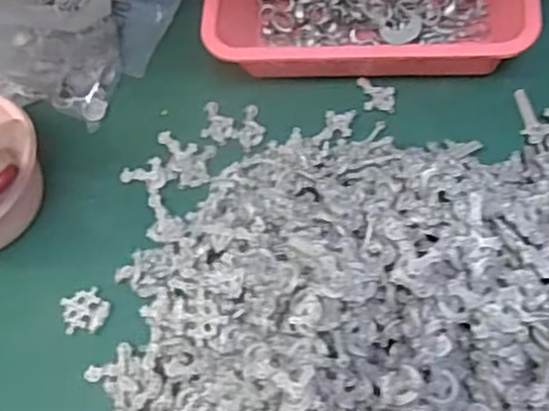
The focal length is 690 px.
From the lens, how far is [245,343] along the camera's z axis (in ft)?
1.636

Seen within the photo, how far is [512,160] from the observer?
60.0cm

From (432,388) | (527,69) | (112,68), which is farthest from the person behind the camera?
(112,68)

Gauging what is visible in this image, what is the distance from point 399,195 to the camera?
51.7 cm

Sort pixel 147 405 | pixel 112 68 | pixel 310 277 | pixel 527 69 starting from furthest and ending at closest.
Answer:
pixel 112 68, pixel 527 69, pixel 147 405, pixel 310 277

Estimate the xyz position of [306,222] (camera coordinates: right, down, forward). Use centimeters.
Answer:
(2.6, 1.3, 55.3)

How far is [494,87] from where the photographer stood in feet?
2.110

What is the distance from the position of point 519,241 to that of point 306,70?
1.036ft

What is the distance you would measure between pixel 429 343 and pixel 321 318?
0.242 ft

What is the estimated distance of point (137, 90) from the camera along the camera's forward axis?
711 mm

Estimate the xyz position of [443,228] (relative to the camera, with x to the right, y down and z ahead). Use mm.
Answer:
(112, 15, 454)

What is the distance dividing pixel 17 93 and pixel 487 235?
1.637 ft

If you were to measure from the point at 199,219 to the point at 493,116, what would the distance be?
11.36 inches

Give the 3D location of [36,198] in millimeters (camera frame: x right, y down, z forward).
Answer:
(-214, -8, 649)

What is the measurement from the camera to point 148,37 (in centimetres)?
73.5

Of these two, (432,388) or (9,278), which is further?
(9,278)

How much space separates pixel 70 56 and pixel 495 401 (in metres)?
0.503

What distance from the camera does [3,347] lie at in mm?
619

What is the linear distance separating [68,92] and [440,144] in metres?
0.369

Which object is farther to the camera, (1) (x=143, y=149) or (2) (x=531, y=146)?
(1) (x=143, y=149)

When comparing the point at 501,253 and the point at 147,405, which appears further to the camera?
the point at 147,405

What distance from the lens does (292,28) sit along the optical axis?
701 mm

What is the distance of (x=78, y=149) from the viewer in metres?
0.692
